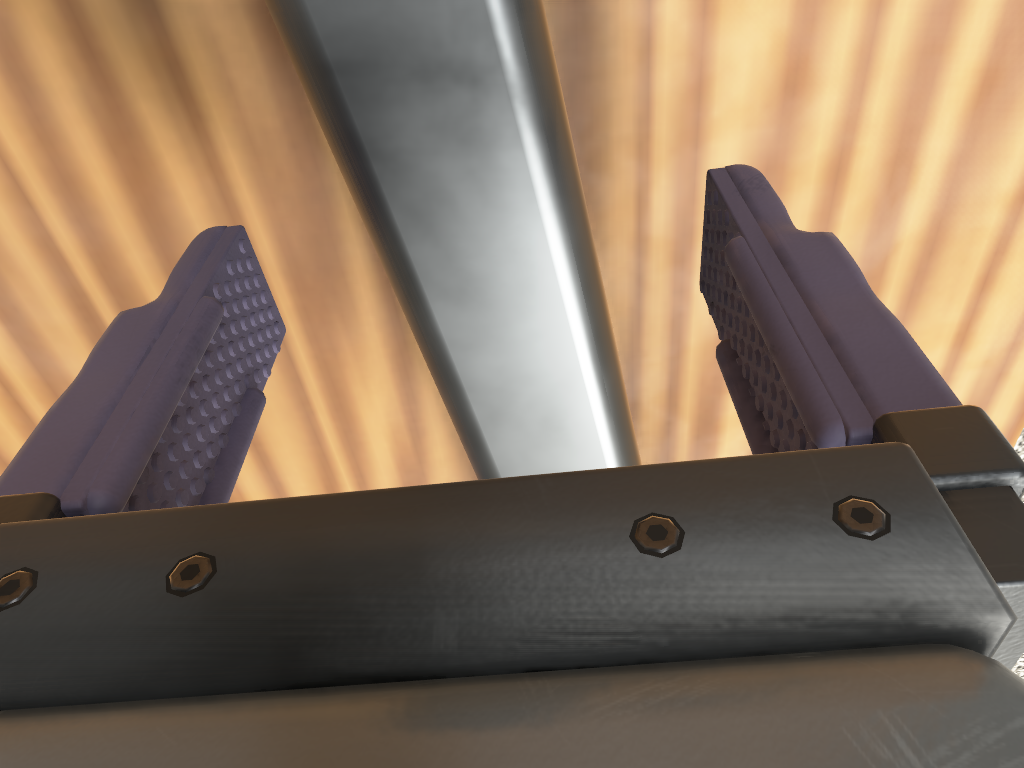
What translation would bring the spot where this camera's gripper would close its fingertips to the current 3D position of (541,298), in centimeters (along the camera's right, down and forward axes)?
(1.4, 0.8, 1.1)

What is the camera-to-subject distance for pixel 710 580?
2.29 inches

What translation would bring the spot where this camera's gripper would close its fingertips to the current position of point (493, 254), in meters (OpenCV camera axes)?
(0.003, -0.001, 0.004)

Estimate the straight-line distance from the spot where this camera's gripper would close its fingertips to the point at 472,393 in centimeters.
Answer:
4.3

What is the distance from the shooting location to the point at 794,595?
2.21 inches

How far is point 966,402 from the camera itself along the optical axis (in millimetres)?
253

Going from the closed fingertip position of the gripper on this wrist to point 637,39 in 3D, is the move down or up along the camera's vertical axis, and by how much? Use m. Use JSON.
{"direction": "up", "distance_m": 0.058}

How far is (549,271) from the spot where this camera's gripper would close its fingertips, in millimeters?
17

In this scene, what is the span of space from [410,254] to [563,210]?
0.115 ft

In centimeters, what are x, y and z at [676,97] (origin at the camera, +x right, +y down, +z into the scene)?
(4.3, -7.5, 18.2)

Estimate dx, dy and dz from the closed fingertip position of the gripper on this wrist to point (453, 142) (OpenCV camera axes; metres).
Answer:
(-0.005, -0.020, -0.013)

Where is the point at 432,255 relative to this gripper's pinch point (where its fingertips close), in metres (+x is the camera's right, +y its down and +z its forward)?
(-0.011, -0.001, 0.004)

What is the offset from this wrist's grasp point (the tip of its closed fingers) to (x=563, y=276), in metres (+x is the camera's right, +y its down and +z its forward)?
(0.019, 0.003, 0.008)

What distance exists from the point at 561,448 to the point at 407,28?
11.2 centimetres

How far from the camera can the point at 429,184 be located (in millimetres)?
144

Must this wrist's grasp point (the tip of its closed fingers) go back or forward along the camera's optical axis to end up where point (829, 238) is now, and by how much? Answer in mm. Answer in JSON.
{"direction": "back", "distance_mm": 38}

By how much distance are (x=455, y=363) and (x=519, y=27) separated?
0.08 meters

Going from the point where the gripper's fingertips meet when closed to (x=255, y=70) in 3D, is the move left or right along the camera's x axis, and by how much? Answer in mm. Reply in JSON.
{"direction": "left", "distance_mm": 58}

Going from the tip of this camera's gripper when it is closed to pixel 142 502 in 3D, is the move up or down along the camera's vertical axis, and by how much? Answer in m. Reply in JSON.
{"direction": "down", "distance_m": 0.045}

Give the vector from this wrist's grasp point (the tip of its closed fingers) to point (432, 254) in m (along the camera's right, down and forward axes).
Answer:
(-0.011, -0.001, 0.004)
